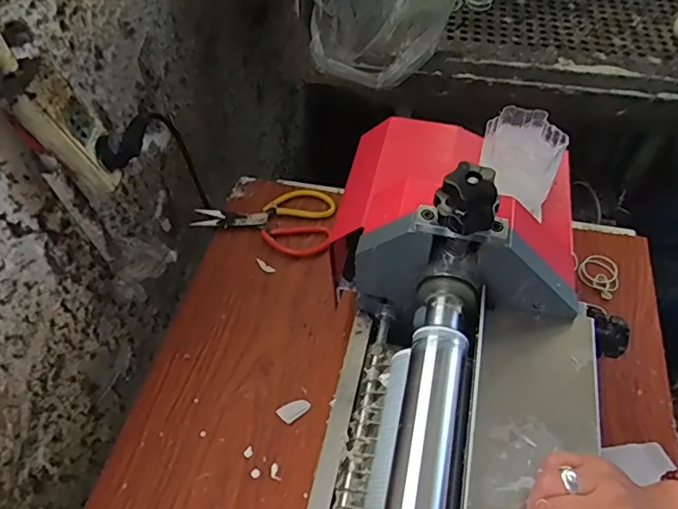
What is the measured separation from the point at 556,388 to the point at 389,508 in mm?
166

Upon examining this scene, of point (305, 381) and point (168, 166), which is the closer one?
point (305, 381)

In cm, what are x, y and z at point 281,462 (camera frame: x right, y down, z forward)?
(-6.1, 22.2, 57.4)

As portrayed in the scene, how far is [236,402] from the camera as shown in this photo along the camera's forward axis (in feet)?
2.009

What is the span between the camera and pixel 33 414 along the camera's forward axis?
0.625m

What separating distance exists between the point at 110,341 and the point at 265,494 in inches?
13.35

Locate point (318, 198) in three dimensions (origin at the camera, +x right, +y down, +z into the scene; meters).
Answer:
(-0.030, -0.083, 0.794)

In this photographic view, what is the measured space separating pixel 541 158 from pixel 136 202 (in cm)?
56.2

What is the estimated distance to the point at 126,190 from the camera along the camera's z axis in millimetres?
745

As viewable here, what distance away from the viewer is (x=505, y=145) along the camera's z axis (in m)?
0.475

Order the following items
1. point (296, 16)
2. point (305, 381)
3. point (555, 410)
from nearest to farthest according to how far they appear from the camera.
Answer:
point (555, 410)
point (305, 381)
point (296, 16)

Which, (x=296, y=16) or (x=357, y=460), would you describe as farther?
(x=296, y=16)

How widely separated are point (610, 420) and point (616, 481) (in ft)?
0.883

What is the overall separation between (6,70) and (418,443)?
0.471 meters

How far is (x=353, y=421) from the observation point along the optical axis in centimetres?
44.5

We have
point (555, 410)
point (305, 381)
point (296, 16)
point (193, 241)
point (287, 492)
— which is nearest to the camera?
point (555, 410)

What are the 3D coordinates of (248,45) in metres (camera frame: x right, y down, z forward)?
(-0.189, -0.440, 1.138)

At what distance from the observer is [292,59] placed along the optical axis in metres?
0.857

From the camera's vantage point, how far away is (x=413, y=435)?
1.187ft

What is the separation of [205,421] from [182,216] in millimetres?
407

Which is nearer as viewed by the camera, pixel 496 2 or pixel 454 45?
pixel 454 45

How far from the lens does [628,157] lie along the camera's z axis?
126.5 cm

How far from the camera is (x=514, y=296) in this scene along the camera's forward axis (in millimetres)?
441
